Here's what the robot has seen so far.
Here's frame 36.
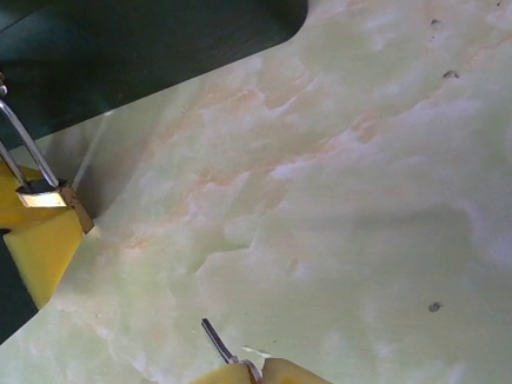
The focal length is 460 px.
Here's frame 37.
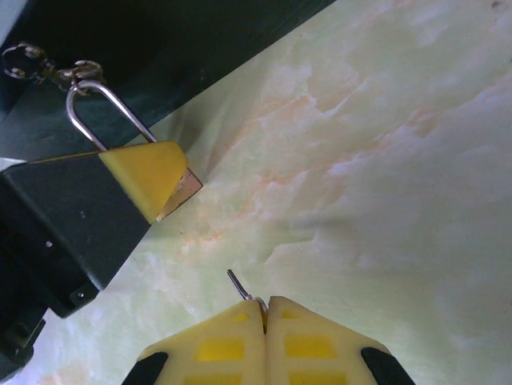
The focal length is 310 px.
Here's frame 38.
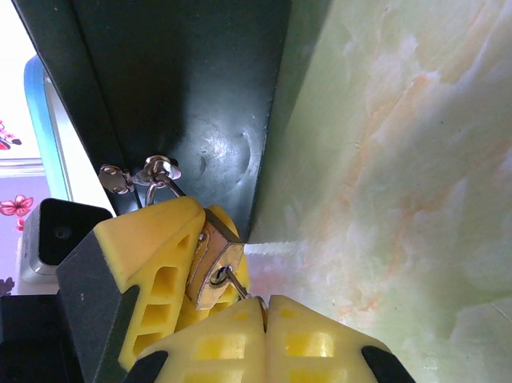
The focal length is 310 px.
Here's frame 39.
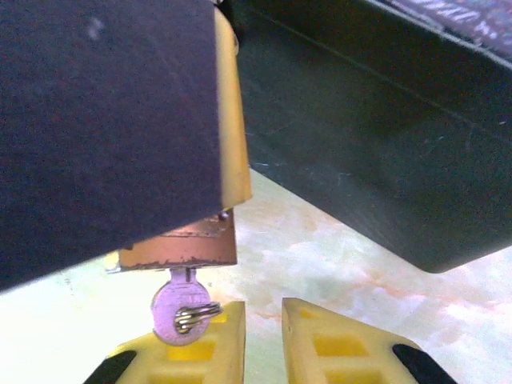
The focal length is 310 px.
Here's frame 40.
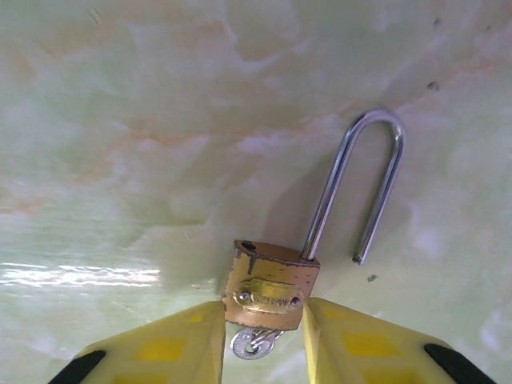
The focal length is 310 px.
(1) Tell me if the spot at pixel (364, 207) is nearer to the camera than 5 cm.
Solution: no
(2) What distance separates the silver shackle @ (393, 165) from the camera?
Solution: 10.9 cm
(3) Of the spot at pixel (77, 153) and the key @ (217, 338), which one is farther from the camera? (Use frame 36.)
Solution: the spot at pixel (77, 153)
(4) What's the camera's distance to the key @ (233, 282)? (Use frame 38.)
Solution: 12.2 cm
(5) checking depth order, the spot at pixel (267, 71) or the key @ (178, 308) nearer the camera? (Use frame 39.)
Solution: the key @ (178, 308)
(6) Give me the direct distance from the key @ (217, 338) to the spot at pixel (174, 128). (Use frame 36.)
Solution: 9.0 cm
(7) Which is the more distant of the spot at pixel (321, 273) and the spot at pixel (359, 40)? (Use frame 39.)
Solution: the spot at pixel (321, 273)
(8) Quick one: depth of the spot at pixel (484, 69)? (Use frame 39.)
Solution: 6.0 cm
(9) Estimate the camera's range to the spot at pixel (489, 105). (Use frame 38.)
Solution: 7.2 cm
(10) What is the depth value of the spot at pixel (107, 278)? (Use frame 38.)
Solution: 10.4 cm
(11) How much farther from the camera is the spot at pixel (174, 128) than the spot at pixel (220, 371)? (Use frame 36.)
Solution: 11.5 cm
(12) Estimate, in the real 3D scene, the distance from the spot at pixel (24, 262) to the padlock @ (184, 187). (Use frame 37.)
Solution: 7.3 cm
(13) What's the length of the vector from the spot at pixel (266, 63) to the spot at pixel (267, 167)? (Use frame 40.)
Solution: 3.2 cm
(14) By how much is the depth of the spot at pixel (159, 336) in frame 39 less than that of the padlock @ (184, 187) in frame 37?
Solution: 9.2 cm
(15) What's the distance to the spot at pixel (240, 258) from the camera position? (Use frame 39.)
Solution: 12.2 cm
